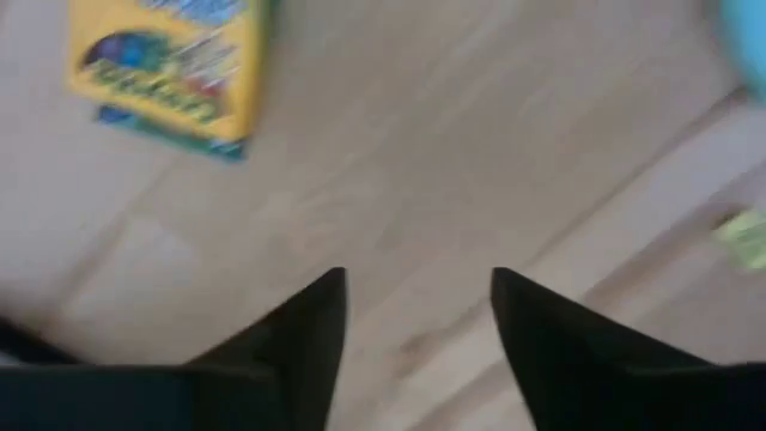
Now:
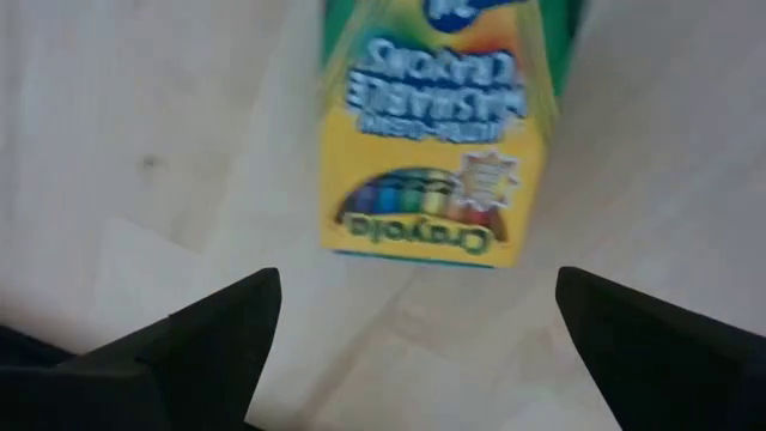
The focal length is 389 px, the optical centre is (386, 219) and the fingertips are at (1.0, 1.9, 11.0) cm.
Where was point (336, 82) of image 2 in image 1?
out of view
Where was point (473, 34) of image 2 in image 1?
out of view
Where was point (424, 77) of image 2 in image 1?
out of view
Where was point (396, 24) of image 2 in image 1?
out of view
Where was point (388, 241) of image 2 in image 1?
[129, 95]
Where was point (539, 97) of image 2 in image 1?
out of view
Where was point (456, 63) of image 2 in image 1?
out of view
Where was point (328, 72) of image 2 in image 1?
out of view
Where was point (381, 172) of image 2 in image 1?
[122, 31]
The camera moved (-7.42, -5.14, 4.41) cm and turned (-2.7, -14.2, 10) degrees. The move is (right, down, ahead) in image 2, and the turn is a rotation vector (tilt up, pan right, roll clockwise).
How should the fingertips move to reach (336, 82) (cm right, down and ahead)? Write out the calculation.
In image 1: out of view, so can't triangulate
Depth by eye ≈ 11.1 cm
Right of the camera = (x - centre x) · depth / focal length = (336 - 386) · 11.1 / 389 = -1.4 cm
Down from the camera = (y - centre y) · depth / focal length = (82 - 219) · 11.1 / 389 = -3.9 cm
Offset = (right, down, depth) - fingertips = (-1.4, -3.9, 11.1) - (1.0, 1.9, 11.0) = (-2.4, -5.8, 0.1) cm
Between the fingers? no
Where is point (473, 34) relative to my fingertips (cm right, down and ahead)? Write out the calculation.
In image 1: out of view, so can't triangulate
Depth by eye ≈ 10.3 cm
Right of the camera = (x - centre x) · depth / focal length = (473 - 386) · 10.3 / 389 = 2.3 cm
Down from the camera = (y - centre y) · depth / focal length = (34 - 219) · 10.3 / 389 = -4.9 cm
Offset = (right, down, depth) - fingertips = (2.3, -4.9, 10.3) - (1.0, 1.9, 11.0) = (1.3, -6.8, -0.7) cm
Between the fingers? no
